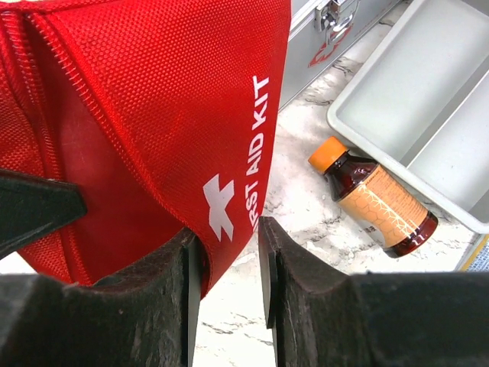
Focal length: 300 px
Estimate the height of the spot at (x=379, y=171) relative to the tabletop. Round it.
4 centimeters
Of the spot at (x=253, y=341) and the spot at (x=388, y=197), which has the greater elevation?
the spot at (x=388, y=197)
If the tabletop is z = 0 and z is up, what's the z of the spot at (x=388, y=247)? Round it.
4 centimeters
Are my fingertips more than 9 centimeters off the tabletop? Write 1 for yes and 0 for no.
1
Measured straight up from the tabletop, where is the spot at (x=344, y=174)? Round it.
4 centimeters
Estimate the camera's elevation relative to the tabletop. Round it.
27 centimeters
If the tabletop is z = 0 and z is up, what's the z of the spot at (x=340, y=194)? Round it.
4 centimeters
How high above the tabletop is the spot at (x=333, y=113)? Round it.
3 centimeters
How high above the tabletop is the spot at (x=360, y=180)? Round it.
4 centimeters
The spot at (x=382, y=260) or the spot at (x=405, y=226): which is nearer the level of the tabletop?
the spot at (x=382, y=260)
